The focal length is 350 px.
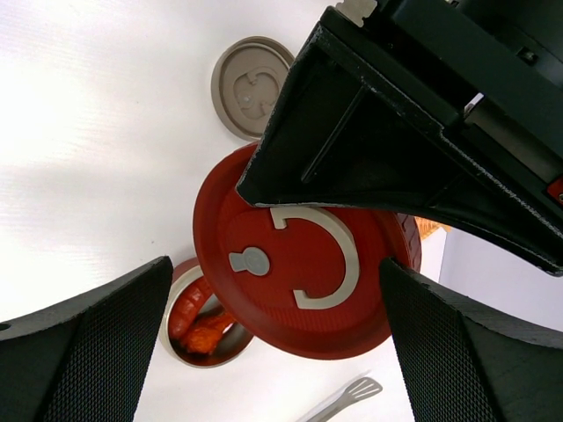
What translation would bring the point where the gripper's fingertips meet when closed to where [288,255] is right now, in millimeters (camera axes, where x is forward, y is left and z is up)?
(19, -7, 0)

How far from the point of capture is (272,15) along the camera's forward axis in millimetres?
401

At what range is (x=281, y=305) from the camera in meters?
0.184

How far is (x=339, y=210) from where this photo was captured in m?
0.150

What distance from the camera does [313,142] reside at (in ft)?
0.416

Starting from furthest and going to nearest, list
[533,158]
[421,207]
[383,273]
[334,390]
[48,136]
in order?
[334,390], [48,136], [383,273], [421,207], [533,158]

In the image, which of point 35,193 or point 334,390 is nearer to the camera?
point 35,193

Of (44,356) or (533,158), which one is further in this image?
(533,158)

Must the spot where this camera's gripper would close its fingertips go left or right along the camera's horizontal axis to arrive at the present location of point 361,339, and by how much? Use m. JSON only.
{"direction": "right", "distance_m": 0.042}

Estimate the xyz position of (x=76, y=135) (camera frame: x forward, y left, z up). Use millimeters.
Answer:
(315, 189, 72)

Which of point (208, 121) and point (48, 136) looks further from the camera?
point (208, 121)

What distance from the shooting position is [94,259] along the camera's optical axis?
0.338m

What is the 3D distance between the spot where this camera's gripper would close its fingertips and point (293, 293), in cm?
3.7

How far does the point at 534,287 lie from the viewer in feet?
1.800

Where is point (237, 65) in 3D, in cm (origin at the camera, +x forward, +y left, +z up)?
(38.0, 4.8, 16.5)

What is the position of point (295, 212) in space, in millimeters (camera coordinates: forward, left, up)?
(156, -6, 1)

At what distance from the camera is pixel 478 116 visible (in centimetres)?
9.3

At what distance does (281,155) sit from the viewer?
5.39 inches

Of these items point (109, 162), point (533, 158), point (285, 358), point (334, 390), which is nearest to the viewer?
point (533, 158)

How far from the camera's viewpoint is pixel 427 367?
10.1 centimetres

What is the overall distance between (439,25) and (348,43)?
0.079 feet

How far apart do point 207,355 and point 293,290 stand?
0.248 m

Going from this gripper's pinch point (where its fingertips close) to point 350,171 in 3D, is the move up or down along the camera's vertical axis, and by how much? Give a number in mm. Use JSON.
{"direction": "up", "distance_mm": 35}

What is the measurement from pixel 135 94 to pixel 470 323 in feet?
1.143

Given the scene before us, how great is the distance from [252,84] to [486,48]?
344mm

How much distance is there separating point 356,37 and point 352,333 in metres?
0.132

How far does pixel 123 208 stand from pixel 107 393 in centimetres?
28.1
